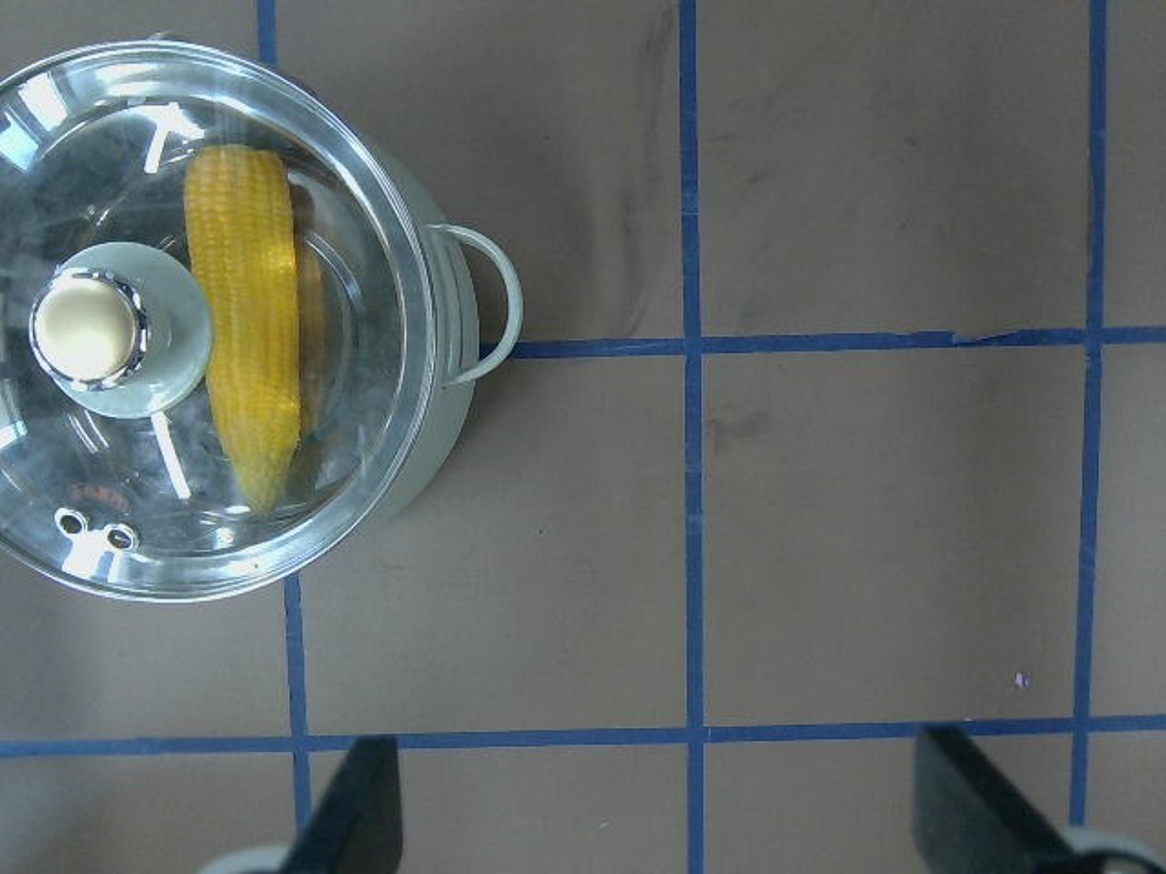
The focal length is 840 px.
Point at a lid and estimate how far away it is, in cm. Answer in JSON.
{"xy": [164, 483], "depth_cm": 37.9}
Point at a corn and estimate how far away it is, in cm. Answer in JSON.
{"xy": [241, 237], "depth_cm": 37.3}
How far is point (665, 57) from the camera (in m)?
0.480
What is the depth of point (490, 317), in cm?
49.5
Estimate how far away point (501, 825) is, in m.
0.523
